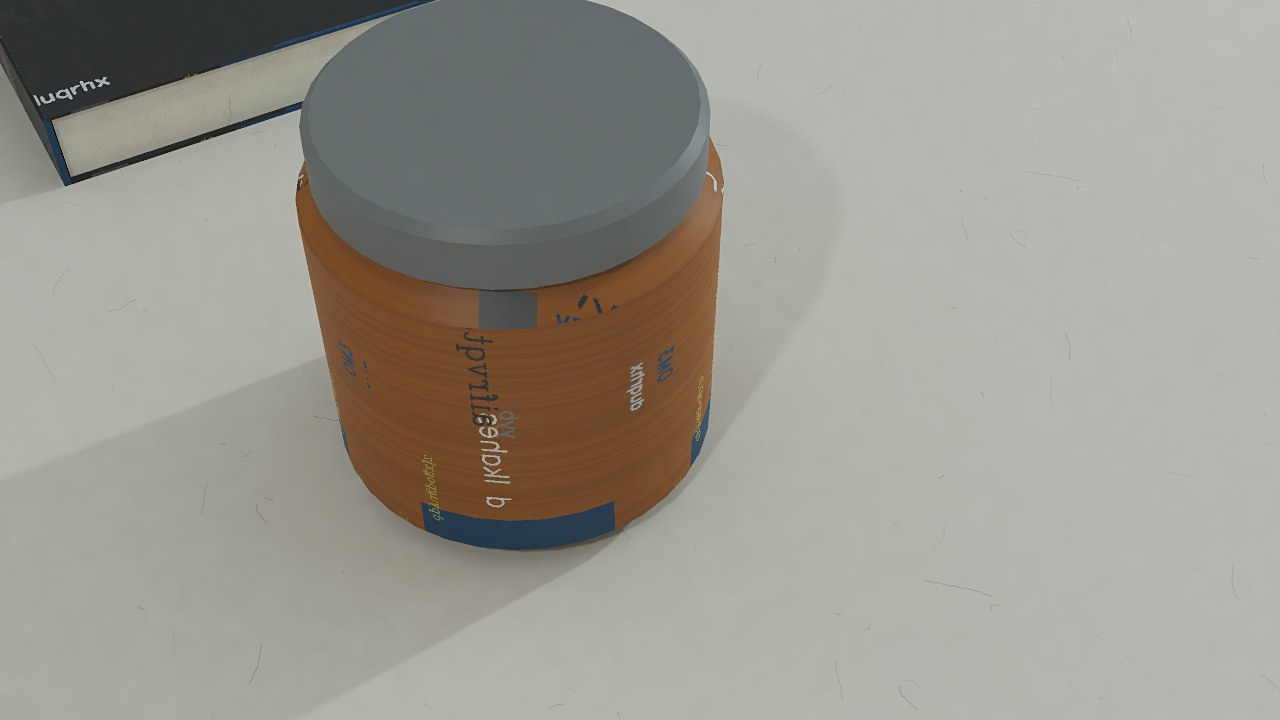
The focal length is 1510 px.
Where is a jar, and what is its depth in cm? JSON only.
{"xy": [514, 264], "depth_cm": 27.5}
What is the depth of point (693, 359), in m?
0.320
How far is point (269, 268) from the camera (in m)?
0.402
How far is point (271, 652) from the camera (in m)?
0.320
